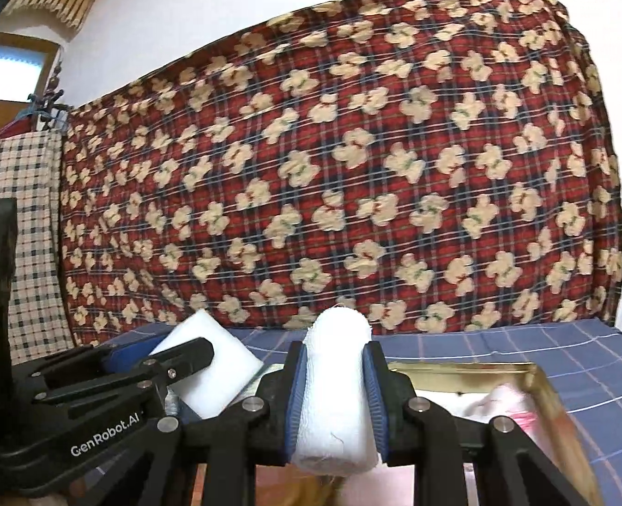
Q: What's the depth to the surface at (328, 489) (cm)? Answer in JSON.
A: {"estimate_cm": 14.3}
Q: Next, the distance between the surface at (183, 193) and the surface at (328, 489). (in cm) Answer in JSON.
A: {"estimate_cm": 61.9}
Q: What's the camera depth reading for the surface at (229, 289) (cm)? Answer in JSON.
A: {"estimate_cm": 59.9}
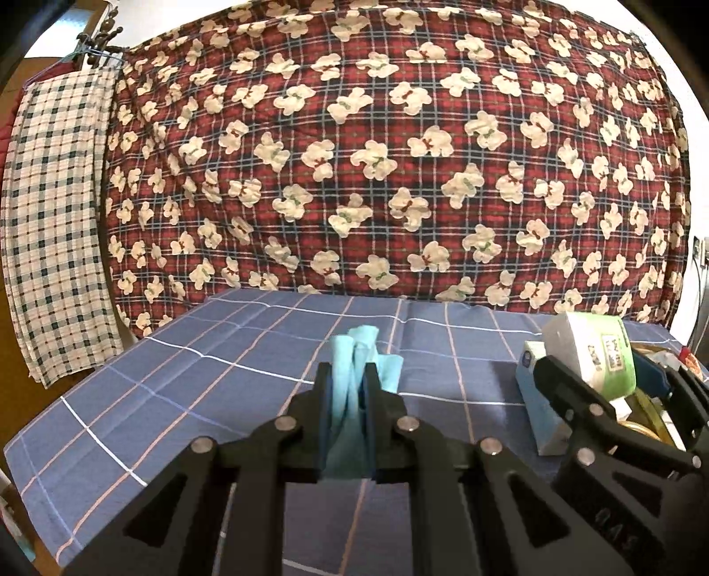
Q: What's the depth to the surface at (212, 129) (cm)? Answer in JSON.
A: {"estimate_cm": 43.1}
Q: Next, the distance between the surface at (426, 216) and the surface at (523, 452). (in cm) Answer in JSON.
A: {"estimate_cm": 38.0}
Q: What's the camera depth reading for the surface at (198, 313) (cm)? Answer in JSON.
A: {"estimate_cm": 43.4}
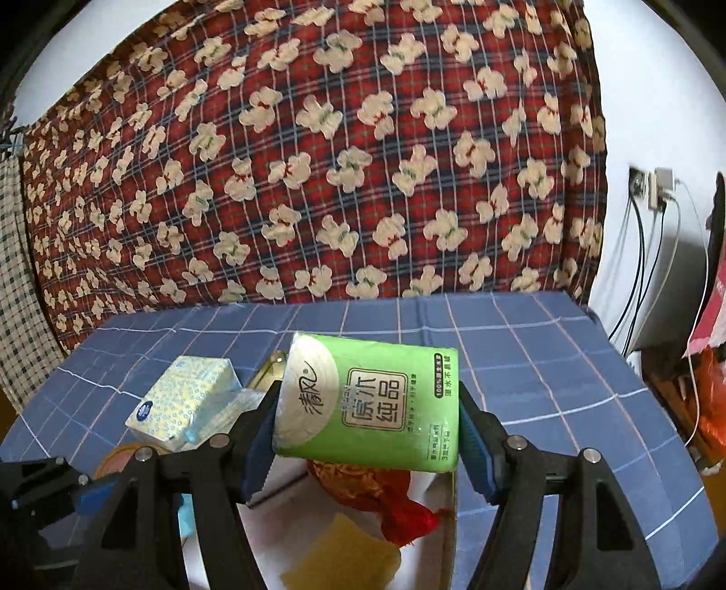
Q: What's the depth to the surface at (348, 345) (cm)? Answer in JSON.
A: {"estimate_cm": 10.5}
Q: Next, the distance between the surface at (400, 338) and the surface at (363, 272). (in cm) Answer in JSON.
A: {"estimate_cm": 15.6}
Q: What's the camera depth reading for the surface at (363, 272) (cm)? Answer in JSON.
A: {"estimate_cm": 49.8}
